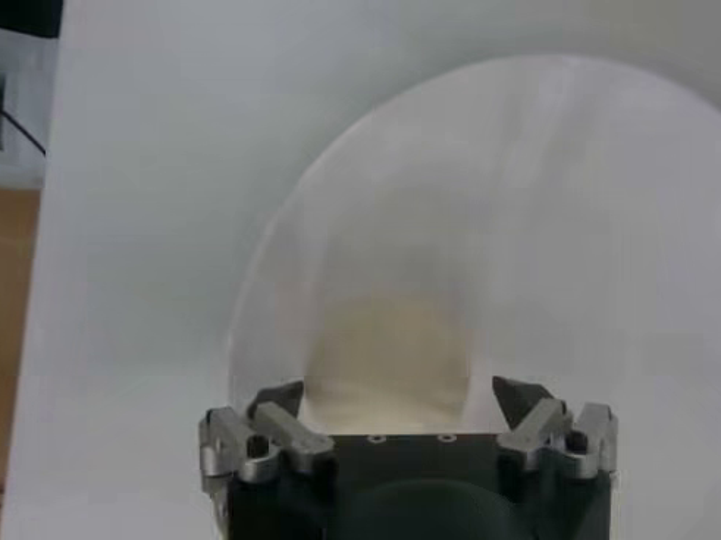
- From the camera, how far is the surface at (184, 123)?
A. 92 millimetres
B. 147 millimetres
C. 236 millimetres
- C.
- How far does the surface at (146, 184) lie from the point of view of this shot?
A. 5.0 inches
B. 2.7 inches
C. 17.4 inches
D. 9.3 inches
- D.
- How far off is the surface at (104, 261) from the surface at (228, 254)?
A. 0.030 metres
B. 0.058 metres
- B.
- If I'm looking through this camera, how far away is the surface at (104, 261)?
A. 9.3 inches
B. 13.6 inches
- A.
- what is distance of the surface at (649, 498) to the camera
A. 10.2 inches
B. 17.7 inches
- A.
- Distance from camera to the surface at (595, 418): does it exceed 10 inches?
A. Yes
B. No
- B.
